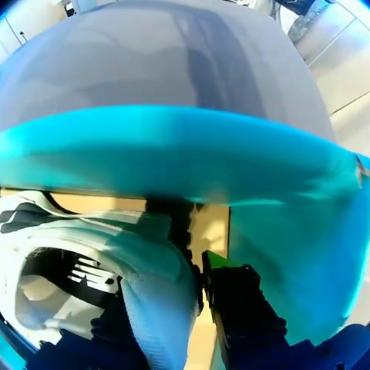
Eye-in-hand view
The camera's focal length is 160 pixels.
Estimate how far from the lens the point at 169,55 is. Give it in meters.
roughly 0.190 meters

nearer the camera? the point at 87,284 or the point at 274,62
the point at 87,284

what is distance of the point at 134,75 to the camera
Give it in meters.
roughly 0.179 meters

